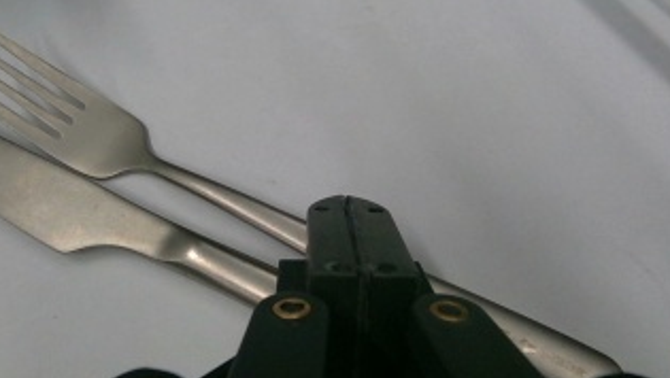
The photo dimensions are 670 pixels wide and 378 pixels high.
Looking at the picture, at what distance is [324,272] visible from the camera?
0.072 m

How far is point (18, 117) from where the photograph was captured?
139 millimetres

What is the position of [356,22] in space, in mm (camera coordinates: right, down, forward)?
(7, -54, 151)

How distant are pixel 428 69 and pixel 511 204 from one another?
0.048 m

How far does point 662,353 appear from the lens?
0.106 meters

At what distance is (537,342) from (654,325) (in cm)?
2.7

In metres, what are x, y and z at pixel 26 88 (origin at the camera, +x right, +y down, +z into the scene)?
(-0.102, -0.034, 0.145)

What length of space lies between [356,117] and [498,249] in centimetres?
5.2

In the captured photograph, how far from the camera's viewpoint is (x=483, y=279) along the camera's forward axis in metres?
0.114

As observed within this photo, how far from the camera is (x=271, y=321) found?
6.1cm

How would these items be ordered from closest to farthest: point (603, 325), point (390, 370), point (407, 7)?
point (390, 370) → point (603, 325) → point (407, 7)

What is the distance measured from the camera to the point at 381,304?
0.235 feet

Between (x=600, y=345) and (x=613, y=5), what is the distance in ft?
0.339

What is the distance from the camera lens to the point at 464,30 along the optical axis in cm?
14.7

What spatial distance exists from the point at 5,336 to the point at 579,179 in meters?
0.153

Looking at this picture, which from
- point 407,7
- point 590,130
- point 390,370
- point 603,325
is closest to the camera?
point 390,370

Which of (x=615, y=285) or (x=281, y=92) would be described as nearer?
(x=615, y=285)

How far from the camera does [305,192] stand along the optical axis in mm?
125

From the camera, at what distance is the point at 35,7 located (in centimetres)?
16.1

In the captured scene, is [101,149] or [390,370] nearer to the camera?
[390,370]

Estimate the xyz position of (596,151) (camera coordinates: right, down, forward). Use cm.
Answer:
(6.8, -1.0, 12.7)

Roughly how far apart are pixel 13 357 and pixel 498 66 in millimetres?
154

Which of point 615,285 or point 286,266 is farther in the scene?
point 615,285
